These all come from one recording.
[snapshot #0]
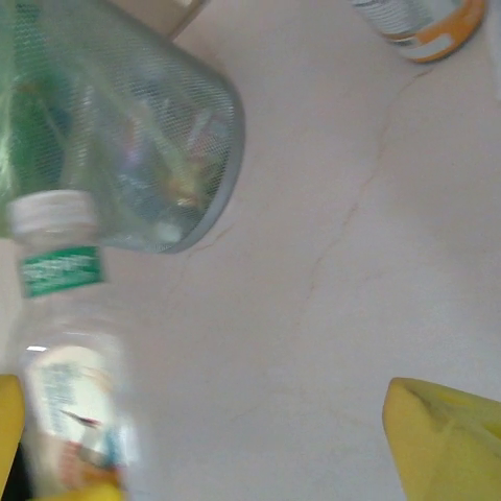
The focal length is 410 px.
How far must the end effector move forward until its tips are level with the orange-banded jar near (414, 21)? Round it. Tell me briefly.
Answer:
That'd be 8 inches.
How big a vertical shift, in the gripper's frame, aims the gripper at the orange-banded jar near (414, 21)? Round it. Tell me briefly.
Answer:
That's 3 inches up, gripper frame.
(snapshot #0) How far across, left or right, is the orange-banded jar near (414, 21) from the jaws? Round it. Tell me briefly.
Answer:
My estimate is 5 inches right.
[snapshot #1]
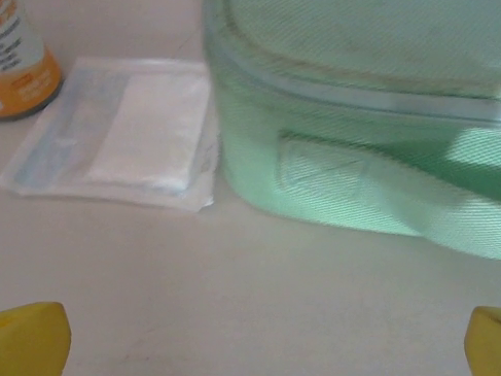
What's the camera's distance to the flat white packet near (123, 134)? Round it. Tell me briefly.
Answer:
Close to 8 inches.
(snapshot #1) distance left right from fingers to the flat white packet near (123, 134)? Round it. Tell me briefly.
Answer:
3 inches left.
